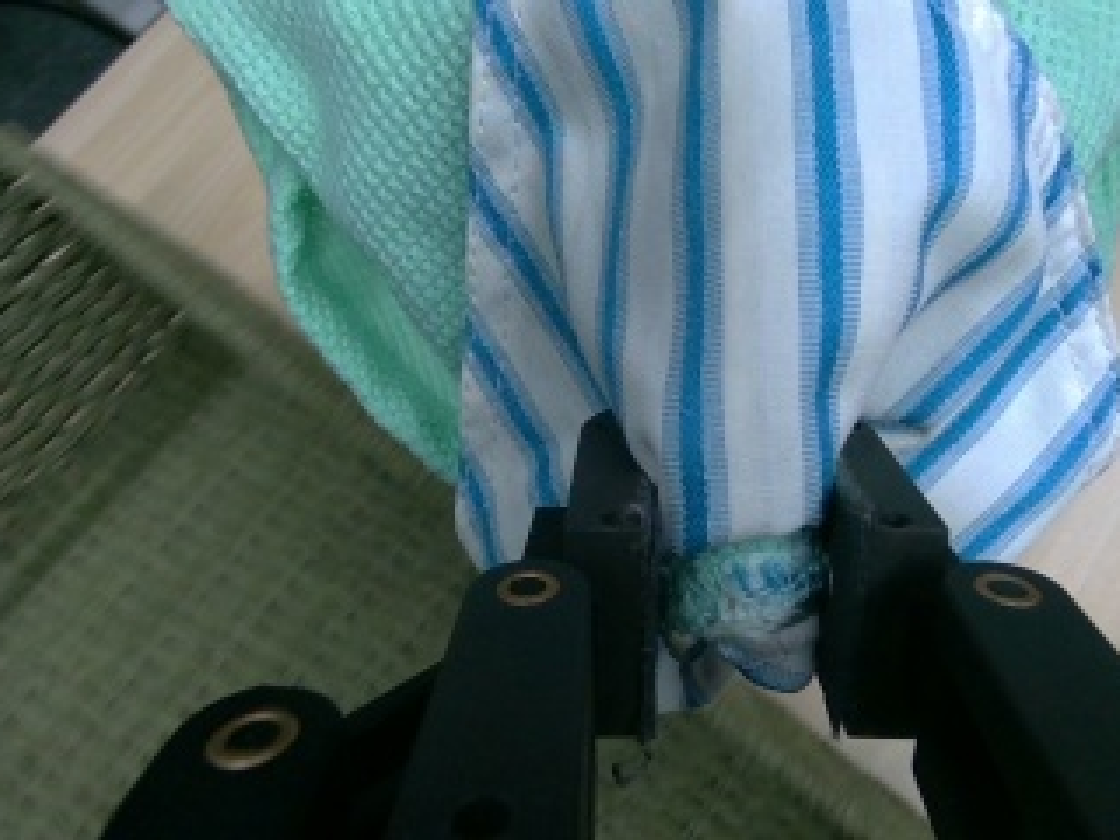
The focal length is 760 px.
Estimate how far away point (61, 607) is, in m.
0.299
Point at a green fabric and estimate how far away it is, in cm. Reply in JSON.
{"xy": [348, 68], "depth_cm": 9.4}
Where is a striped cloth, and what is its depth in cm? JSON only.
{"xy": [785, 260], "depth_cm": 7.5}
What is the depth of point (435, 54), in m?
0.094
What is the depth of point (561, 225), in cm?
8.9
